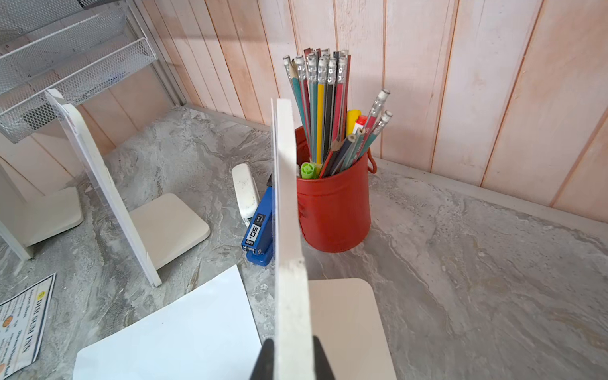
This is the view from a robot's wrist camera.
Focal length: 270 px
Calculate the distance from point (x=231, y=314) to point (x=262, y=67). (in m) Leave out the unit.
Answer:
0.408
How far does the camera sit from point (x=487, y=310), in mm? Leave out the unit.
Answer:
249
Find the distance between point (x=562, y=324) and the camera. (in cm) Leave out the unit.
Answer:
23.1
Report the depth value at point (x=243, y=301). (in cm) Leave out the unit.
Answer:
31.0
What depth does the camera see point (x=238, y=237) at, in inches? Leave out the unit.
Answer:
14.9
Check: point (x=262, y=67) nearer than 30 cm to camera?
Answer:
no
